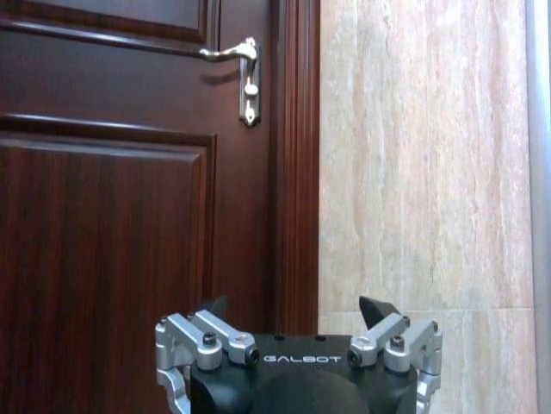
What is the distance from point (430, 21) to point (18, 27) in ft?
2.621

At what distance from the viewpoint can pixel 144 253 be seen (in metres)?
0.544

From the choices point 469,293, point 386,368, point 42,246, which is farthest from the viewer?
point 469,293

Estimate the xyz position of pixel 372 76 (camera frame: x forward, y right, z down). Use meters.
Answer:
(0.548, 0.183, -0.198)

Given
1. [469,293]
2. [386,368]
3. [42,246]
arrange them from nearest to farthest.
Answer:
[386,368] < [42,246] < [469,293]

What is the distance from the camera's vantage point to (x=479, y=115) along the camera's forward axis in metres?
0.589

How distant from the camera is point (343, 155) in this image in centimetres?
52.8

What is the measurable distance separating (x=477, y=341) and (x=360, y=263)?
0.905 feet

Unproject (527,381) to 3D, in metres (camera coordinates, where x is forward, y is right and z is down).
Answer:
(0.570, 0.507, 0.260)

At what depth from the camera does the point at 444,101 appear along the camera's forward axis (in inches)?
22.66

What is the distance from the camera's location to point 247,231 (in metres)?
0.584

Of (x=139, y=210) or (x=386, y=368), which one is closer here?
(x=386, y=368)

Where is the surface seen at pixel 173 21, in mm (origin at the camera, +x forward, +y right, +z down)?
(575, -218, -293)

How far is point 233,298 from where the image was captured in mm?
572

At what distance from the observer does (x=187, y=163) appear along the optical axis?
56.6 centimetres

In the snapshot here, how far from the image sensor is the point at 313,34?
1.684 feet

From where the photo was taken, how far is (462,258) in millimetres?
562

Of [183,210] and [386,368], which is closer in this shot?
[386,368]

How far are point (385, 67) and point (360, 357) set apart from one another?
0.532 m

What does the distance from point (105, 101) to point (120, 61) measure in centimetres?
6.6

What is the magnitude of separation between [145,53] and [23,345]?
460 mm

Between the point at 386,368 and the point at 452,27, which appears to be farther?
the point at 452,27

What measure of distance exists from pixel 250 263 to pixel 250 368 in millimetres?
455
